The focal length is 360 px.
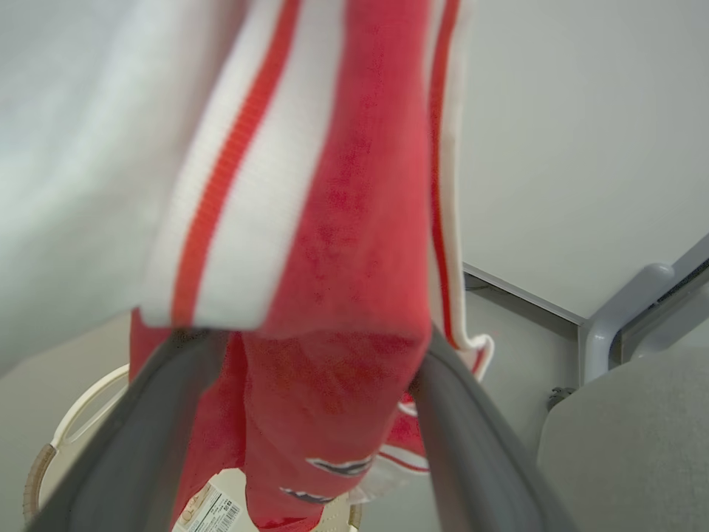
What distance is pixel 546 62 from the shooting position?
1.623 ft

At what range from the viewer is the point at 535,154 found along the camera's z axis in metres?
0.569

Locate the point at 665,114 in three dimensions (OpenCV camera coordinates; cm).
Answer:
(38.8, -19.0, 47.6)

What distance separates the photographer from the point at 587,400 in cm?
44.3

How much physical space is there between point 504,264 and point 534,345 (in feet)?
0.570

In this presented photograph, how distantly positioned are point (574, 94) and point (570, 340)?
1.569 ft

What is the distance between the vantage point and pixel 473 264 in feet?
2.425

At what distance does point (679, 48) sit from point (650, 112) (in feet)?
0.247

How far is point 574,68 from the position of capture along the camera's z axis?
0.487 m

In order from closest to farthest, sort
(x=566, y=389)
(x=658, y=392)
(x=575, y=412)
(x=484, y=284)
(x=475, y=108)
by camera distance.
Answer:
(x=658, y=392) → (x=575, y=412) → (x=475, y=108) → (x=566, y=389) → (x=484, y=284)

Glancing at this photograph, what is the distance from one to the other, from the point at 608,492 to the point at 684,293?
433mm

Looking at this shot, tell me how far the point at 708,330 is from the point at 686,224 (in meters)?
0.206

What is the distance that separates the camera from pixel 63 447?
322mm

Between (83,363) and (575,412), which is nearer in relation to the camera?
(575,412)

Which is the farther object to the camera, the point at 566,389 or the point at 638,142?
the point at 566,389

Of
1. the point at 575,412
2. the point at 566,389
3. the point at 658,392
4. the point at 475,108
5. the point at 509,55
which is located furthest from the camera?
the point at 566,389

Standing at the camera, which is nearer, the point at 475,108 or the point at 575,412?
the point at 575,412

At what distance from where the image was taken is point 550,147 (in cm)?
55.6

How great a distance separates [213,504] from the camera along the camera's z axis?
1.402 ft

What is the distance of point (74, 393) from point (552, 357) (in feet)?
2.695

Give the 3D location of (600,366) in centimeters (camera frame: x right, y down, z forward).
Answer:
(41.4, 16.9, 64.9)

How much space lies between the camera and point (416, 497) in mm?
503

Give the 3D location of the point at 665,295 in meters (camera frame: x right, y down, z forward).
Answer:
(0.500, 0.048, 0.622)
